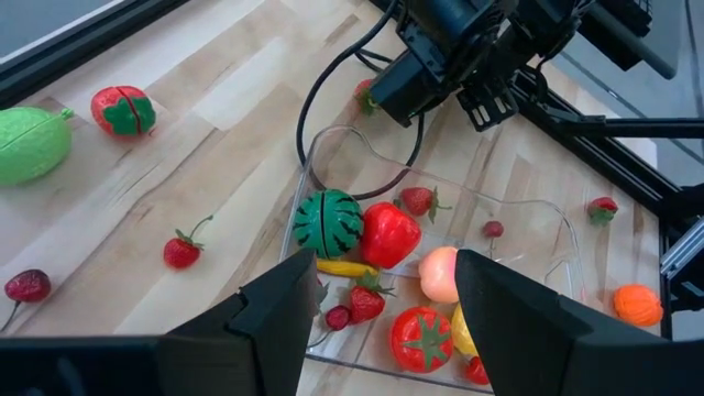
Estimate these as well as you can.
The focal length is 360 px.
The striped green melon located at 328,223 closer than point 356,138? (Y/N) Y
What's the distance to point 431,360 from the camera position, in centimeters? I'd say 28.6 cm.
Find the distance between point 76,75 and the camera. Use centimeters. Depth: 32.2 cm.
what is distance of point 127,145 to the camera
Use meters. Its depth is about 0.314 m.
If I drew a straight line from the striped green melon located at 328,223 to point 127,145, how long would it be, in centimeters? It comes to 19.5 cm.
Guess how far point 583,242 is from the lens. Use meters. Looks like 0.485 m.
